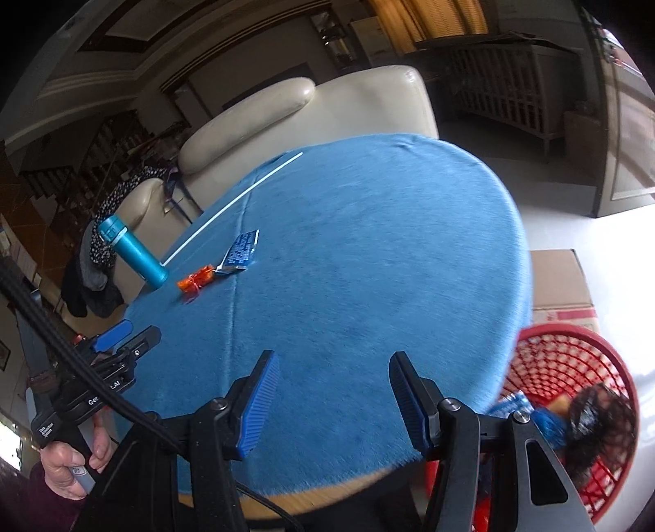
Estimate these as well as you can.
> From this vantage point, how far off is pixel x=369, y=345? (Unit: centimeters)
20.4 cm
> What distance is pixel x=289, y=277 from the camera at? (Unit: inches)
12.0 in
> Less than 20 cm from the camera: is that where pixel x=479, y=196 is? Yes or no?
No
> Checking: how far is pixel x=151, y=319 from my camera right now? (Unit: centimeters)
41.5 cm
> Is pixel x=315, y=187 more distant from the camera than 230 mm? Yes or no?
Yes
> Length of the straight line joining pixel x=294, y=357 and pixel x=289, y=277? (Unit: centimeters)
11.2 cm
